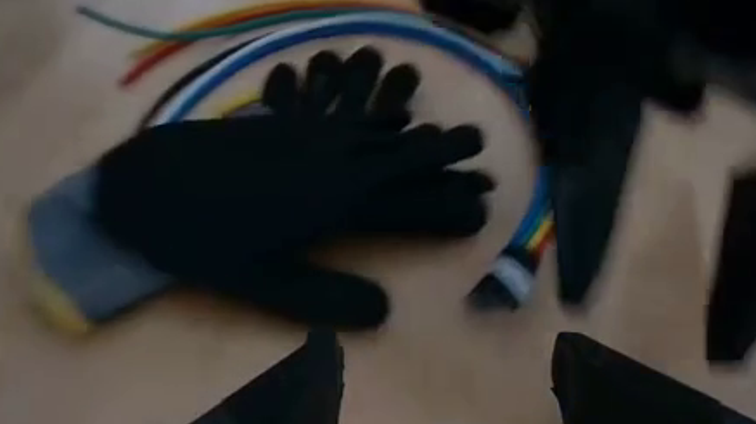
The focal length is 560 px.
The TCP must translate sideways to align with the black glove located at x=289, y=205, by 6 cm to the left.
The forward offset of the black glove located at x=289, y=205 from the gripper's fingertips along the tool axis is 15 cm.
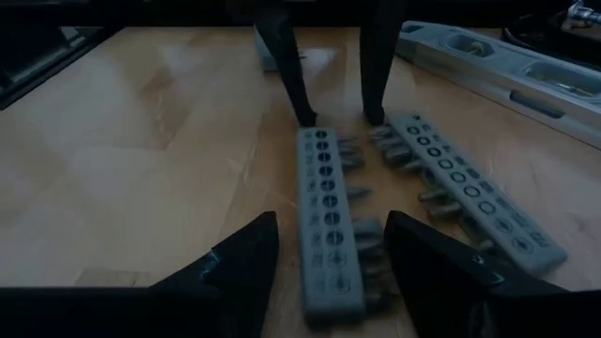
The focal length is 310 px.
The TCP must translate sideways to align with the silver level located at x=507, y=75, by 10 cm to the right.
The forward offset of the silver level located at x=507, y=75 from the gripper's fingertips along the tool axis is 7 cm.
